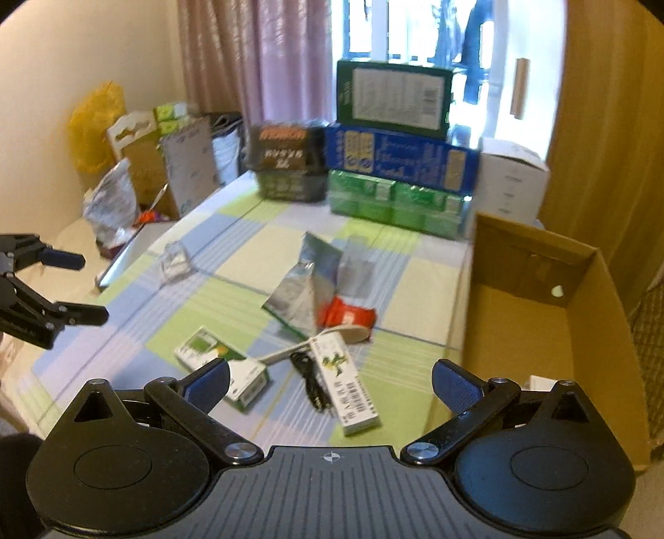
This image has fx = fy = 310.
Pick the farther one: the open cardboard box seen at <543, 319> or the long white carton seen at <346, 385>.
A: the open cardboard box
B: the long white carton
A
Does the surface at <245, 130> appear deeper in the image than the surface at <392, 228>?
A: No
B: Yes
B
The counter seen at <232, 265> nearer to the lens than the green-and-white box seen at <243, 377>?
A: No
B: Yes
A
